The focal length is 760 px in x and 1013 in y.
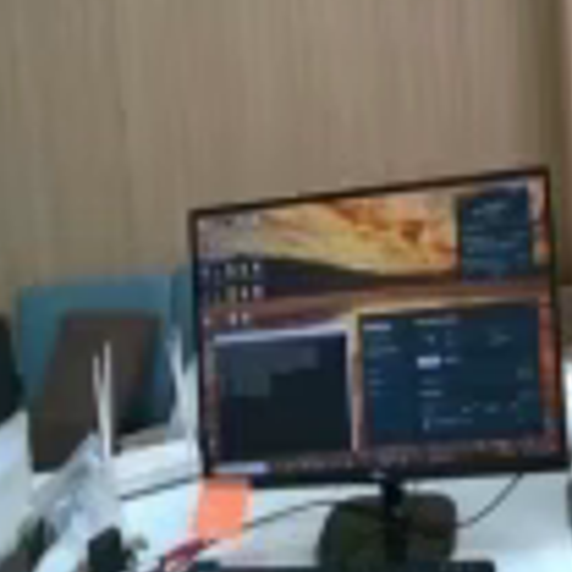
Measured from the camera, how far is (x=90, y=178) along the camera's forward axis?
2.895m

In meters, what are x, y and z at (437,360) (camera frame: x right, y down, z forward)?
(0.216, 0.079, 1.067)

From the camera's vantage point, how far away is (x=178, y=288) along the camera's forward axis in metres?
2.669

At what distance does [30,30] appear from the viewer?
9.438ft

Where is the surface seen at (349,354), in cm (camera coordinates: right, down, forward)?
(9.3, 7.4, 110.4)

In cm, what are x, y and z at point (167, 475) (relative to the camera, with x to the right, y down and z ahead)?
(-21.2, 26.0, 145.7)

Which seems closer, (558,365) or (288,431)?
(558,365)

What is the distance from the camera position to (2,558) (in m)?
1.356

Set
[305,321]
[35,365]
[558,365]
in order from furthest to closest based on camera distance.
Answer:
[35,365]
[305,321]
[558,365]

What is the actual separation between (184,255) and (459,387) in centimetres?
193.0

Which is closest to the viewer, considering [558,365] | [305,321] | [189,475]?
[558,365]

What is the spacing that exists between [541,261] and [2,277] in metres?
2.410

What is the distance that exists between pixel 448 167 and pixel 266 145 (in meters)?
0.670

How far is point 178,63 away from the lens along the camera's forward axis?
280.4cm

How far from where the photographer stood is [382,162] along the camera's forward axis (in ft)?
8.989

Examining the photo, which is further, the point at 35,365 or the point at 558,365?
the point at 35,365

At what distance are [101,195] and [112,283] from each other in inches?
13.22

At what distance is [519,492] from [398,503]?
19.3 cm

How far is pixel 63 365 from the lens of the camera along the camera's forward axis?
2.476 m

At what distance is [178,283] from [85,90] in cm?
67.8

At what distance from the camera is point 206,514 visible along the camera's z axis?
113.9cm

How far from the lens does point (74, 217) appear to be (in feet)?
9.577

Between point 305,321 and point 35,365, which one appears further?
point 35,365
